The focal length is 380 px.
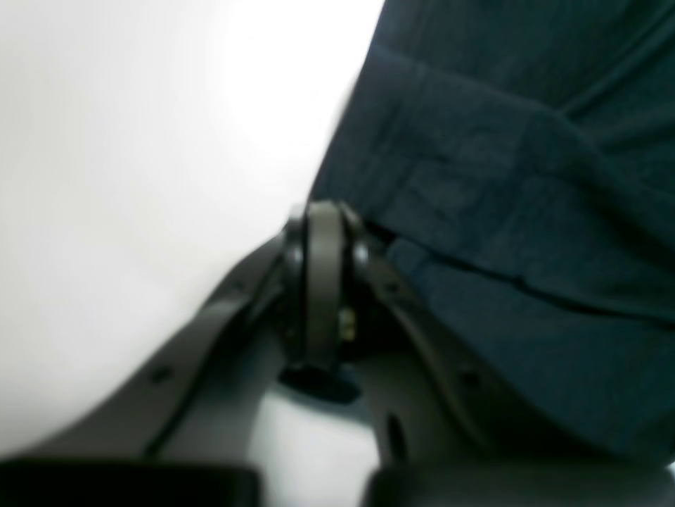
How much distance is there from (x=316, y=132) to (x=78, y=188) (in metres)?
0.091

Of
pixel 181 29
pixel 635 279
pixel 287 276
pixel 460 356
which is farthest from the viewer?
pixel 635 279

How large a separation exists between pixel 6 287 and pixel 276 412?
116 mm

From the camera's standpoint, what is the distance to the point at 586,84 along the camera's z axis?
0.173 metres

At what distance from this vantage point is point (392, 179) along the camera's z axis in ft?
0.501

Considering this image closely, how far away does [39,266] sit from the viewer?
13.5 cm

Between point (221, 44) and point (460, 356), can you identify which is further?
point (221, 44)

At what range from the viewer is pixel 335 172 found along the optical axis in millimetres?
151

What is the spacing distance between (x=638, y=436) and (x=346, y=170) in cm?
20.3

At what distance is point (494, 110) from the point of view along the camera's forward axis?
15.4cm

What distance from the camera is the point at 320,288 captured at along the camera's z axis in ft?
0.323

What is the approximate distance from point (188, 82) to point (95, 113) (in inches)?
1.35

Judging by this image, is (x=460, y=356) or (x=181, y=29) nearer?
(x=460, y=356)

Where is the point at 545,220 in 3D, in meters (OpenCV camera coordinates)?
(0.092, -0.015, 0.174)

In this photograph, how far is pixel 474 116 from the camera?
0.153m

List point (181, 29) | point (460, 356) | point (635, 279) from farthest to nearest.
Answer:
point (635, 279), point (181, 29), point (460, 356)

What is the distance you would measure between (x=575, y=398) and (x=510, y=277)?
74mm

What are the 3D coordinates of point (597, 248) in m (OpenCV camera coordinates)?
(0.120, -0.002, 0.182)

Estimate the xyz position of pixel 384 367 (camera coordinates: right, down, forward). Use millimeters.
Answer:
(10, 25, 85)

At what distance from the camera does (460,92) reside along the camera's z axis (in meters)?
0.151

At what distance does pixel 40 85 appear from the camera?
0.127 m

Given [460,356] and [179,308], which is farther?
[179,308]

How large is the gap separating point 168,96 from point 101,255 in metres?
0.064
